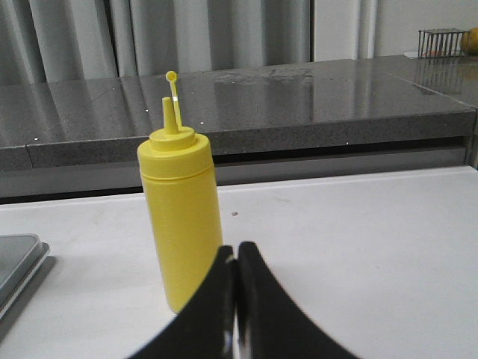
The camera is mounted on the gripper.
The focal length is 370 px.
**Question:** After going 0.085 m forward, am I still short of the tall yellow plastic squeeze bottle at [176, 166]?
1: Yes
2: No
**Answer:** 1

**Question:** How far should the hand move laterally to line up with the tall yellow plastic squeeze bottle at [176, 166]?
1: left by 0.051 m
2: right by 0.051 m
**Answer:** 1

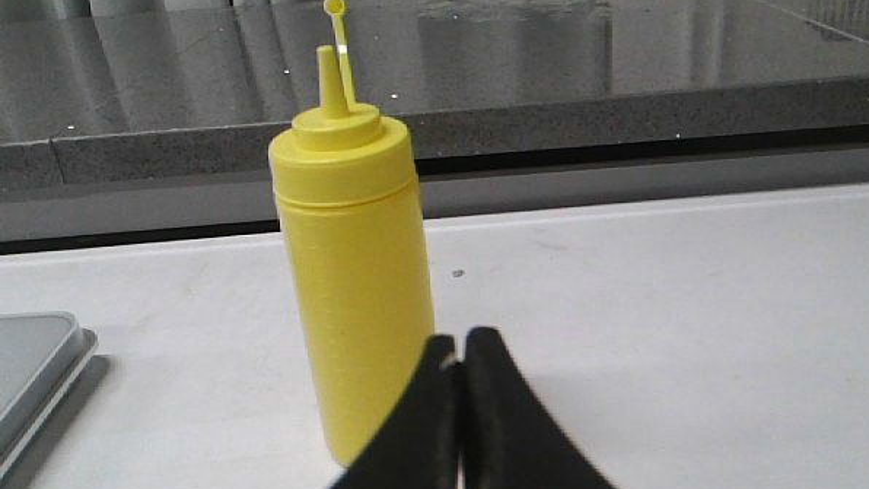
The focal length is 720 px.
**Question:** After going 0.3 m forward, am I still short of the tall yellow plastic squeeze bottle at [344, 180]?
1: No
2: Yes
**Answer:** 1

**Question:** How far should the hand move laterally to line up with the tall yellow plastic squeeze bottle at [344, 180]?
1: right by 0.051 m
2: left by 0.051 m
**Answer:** 2

